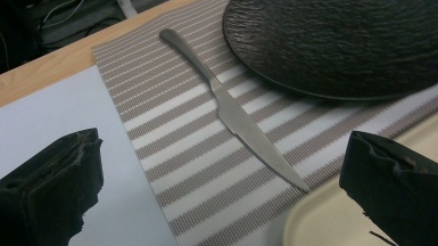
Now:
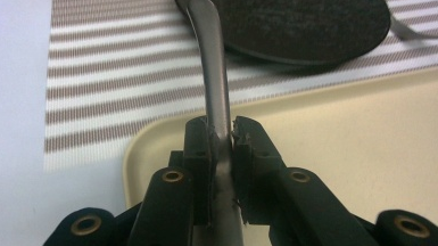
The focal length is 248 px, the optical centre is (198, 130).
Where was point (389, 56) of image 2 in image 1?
out of view
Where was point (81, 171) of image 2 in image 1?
out of view
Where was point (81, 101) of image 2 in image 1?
[195, 198]
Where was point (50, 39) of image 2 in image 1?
[129, 136]
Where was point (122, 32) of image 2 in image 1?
[193, 107]
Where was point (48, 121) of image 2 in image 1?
[175, 230]
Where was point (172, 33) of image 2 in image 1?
[241, 93]
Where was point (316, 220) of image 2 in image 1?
on the gripper
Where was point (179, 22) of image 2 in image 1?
[241, 78]
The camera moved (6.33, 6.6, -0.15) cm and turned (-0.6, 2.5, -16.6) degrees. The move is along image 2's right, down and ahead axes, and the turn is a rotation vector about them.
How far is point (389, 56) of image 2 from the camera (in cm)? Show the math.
Same point in image 1: out of view, so can't triangulate
Estimated depth ≈ 23.2 cm
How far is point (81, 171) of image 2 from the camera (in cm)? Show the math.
Same point in image 1: out of view, so can't triangulate
Estimated depth ≈ 15.5 cm
